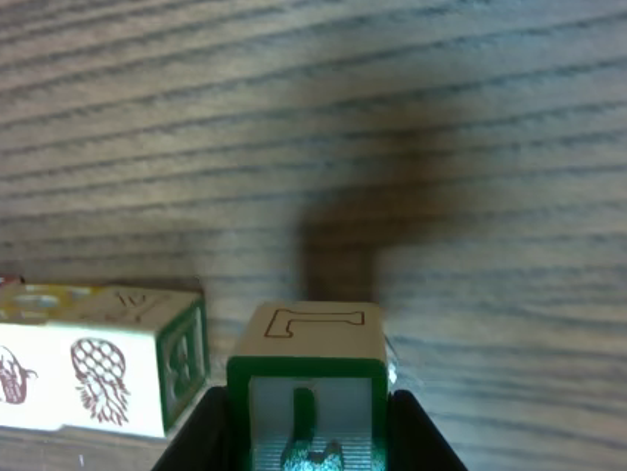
I want to know how far the surface at (587, 108) is from the camera. (in meters) 0.112
Give me the range from the camera to the surface at (390, 442). (in meters) 0.071
Tell me the distance between the surface at (379, 108) and the surface at (325, 219). (in meters) 0.032
What's the camera's distance to the surface at (8, 166), in meters? 0.146
